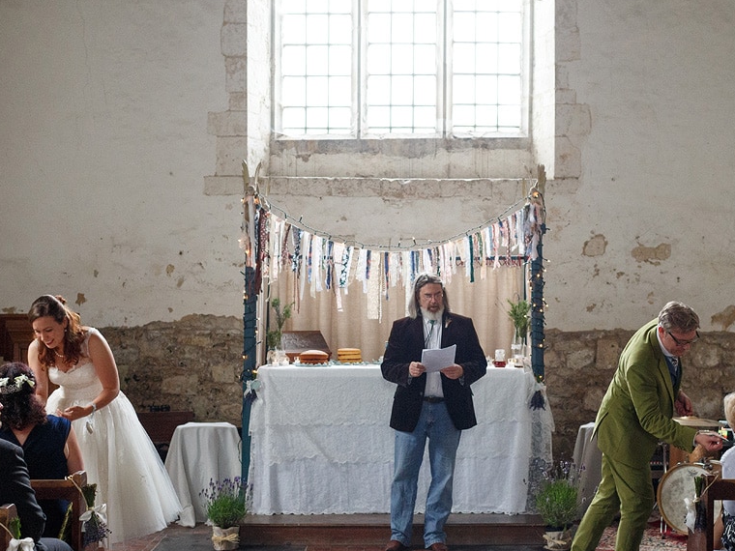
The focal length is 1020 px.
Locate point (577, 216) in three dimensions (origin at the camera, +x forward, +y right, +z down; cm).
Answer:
(876, 182, -51)

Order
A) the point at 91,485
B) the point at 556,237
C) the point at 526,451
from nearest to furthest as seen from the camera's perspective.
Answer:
the point at 91,485 → the point at 526,451 → the point at 556,237

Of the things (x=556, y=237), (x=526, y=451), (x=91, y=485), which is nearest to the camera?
(x=91, y=485)

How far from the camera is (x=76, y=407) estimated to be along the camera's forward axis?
6.06 metres

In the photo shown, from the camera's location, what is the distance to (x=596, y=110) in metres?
8.78

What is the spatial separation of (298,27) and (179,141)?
1782 mm

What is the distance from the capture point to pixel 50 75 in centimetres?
884

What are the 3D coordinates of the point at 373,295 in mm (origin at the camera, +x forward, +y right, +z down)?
(7805, 49, 153)

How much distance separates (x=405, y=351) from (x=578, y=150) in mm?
3148

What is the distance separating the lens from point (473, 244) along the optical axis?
7745 mm

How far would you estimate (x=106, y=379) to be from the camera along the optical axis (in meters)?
6.18

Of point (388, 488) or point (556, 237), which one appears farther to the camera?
point (556, 237)

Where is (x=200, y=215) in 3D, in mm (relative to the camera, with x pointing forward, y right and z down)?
(8818, -1439, -520)

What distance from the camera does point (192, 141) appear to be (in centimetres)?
883

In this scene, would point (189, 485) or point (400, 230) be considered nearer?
point (189, 485)

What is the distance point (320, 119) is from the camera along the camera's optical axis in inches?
384

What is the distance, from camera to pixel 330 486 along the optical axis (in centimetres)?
714

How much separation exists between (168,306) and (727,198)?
492 cm

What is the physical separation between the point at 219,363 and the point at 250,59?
267 cm

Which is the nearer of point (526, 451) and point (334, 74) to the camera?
point (526, 451)

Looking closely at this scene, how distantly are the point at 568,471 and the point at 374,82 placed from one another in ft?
13.8

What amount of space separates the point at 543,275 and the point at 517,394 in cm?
118

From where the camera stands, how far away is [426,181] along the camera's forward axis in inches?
358
